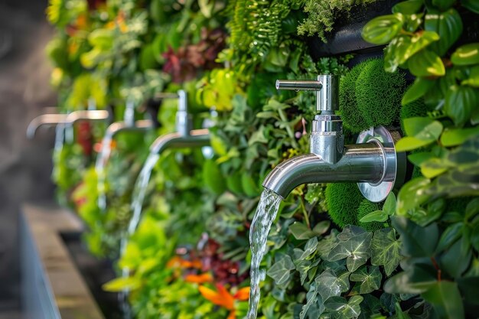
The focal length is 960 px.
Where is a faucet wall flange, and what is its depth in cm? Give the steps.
Pixel: (389, 164)
Edges: (383, 200), (384, 127)
Apparent size = √((384 - 383)² + (200 - 127)²) = 73 px
Physical size ≈ 5.7 cm
Distance = focal length × physical size / apparent size = 960 × 5.7 / 73 = 75.0 cm
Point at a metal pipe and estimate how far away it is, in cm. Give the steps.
Pixel: (327, 171)
Edges: (264, 180), (388, 154)
Apparent size = √((388 - 264)² + (180 - 154)²) = 127 px
Physical size ≈ 9.8 cm
Distance = focal length × physical size / apparent size = 960 × 9.8 / 127 = 74.1 cm
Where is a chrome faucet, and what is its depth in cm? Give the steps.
Pixel: (336, 154)
Edges: (276, 87), (402, 182)
Apparent size = √((402 - 276)² + (182 - 87)²) = 158 px
Physical size ≈ 12.3 cm
Distance = focal length × physical size / apparent size = 960 × 12.3 / 158 = 74.7 cm
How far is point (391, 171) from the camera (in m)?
0.74
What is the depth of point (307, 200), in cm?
87.2
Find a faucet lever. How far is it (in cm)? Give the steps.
Pixel: (320, 89)
Edges: (276, 80), (338, 98)
Apparent size = √((338 - 276)² + (98 - 80)²) = 65 px
Physical size ≈ 5.1 cm
Distance = focal length × physical size / apparent size = 960 × 5.1 / 65 = 75.3 cm
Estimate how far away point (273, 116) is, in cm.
91.9
